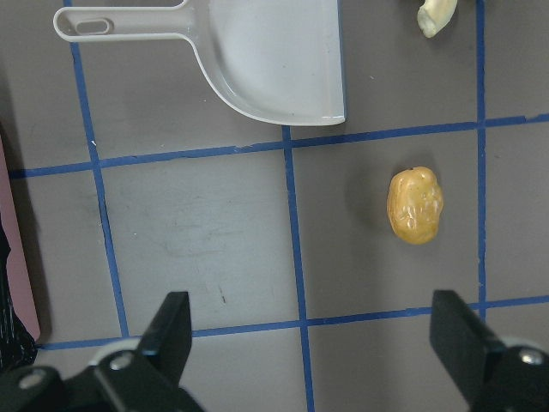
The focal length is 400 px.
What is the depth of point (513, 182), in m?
0.501
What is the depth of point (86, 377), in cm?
9.7
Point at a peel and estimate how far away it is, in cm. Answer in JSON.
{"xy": [437, 15], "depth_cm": 44.0}
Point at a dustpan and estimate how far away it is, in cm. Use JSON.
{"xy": [274, 69], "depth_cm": 47.3}
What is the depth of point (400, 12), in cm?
46.5
